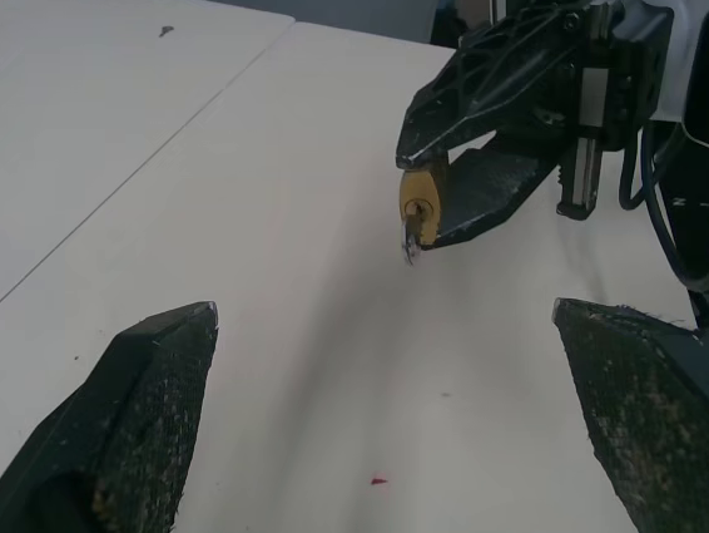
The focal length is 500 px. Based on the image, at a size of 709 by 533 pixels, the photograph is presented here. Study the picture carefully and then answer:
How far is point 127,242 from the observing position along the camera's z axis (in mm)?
297

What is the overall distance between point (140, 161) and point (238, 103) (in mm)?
111

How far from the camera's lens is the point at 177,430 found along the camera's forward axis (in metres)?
0.077

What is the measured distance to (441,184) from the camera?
0.434 ft

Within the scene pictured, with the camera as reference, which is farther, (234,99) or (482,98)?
(234,99)

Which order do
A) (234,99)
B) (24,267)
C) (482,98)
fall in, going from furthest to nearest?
(234,99), (24,267), (482,98)

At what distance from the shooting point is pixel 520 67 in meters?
0.129

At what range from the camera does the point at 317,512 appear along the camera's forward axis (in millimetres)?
204

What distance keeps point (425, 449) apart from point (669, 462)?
16.9 centimetres

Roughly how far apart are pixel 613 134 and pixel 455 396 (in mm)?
145

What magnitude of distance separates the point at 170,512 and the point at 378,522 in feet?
0.498

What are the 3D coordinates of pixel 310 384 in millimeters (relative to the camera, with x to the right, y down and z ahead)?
(-22, 59, 243)

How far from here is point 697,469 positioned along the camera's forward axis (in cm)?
6.2

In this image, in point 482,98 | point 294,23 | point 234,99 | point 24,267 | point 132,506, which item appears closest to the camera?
point 132,506

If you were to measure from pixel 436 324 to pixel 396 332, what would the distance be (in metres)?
0.024

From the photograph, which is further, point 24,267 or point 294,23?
point 294,23

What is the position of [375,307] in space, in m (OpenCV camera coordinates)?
(0.012, 0.024, 0.279)

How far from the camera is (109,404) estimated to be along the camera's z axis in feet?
0.202

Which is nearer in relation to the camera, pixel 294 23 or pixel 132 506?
pixel 132 506

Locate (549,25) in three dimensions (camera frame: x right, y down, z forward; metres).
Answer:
(0.051, -0.064, 0.130)

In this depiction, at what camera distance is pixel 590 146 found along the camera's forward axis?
0.153 meters

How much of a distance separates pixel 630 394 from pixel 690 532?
0.019m

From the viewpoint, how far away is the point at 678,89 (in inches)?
5.56
